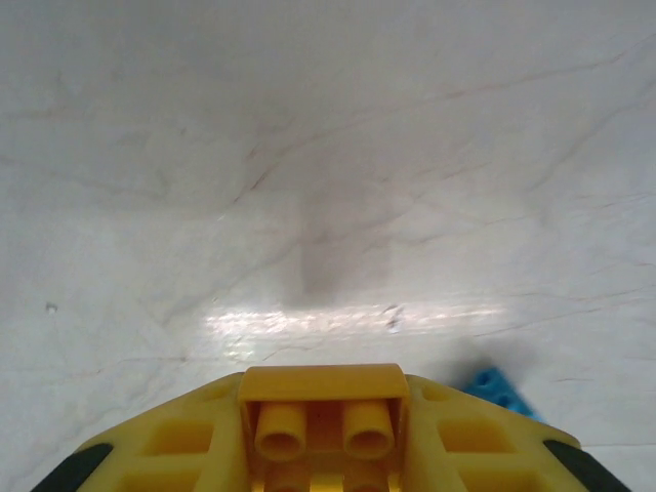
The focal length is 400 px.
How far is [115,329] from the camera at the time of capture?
16.1 cm

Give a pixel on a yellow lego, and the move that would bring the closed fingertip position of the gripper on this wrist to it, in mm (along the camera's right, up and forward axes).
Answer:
(323, 415), offset (-1, 3, -15)

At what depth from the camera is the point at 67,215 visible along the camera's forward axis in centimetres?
14.7

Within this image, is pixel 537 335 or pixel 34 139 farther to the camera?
pixel 537 335

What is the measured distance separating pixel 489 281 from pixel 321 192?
7.9 cm

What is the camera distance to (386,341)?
17.1 cm

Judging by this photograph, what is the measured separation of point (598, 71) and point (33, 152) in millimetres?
204

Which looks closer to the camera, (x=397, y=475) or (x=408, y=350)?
(x=397, y=475)

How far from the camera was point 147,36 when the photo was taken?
132 mm

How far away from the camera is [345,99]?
142 mm

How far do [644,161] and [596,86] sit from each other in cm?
3.7

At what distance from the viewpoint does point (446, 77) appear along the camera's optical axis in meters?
0.142

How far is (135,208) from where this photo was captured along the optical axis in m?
0.148

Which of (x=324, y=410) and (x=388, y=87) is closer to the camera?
(x=324, y=410)

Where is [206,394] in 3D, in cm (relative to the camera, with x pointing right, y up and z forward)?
(-2.3, -3.0, 8.1)

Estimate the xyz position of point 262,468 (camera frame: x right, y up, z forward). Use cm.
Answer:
(-1.1, -4.3, 7.7)

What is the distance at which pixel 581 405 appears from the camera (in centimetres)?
18.7

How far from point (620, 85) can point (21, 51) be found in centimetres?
21.0
